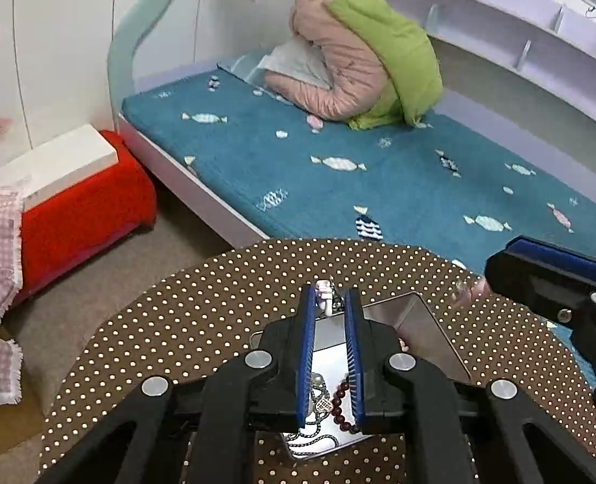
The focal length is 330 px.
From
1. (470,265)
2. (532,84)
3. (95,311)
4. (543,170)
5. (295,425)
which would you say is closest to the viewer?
(295,425)

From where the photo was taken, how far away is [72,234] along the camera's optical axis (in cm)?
94.0

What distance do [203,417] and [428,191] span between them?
1.041 m

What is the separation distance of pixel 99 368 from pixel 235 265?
17.8 cm

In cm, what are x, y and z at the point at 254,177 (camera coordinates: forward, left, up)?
(92.1, 12.4, 18.1)

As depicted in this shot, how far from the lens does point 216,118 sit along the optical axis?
112.2 centimetres

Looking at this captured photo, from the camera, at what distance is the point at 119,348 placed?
26.1 centimetres

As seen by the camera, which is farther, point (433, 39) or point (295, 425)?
point (433, 39)

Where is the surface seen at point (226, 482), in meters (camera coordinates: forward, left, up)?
(0.047, 0.014, -0.043)

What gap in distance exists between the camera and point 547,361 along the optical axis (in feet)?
0.950

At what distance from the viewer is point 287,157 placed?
1.010 meters

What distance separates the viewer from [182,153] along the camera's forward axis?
96.4cm

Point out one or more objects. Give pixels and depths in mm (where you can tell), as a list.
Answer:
- small white charm (324, 291)
- dotted tabletop (199, 325): 294 mm
- red box (78, 210): 923 mm

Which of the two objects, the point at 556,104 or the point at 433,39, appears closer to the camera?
the point at 556,104

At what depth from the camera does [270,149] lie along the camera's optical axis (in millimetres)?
1027

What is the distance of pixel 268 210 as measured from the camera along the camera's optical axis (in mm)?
836

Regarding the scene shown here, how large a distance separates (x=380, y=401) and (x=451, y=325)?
0.970ft

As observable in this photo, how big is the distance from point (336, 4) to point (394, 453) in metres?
1.317
